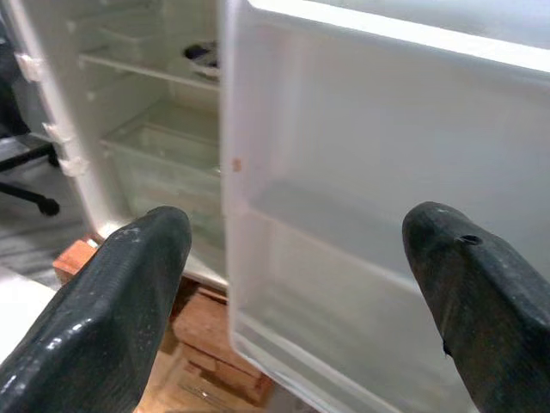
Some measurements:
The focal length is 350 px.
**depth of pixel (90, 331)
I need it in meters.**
0.05 m.

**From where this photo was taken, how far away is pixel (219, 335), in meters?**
0.72 m.

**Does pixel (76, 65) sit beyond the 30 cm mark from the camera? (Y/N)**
Y.

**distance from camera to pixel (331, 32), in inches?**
9 in.

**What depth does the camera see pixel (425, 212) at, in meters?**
0.09 m.

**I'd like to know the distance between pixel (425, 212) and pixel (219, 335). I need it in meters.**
0.70 m.

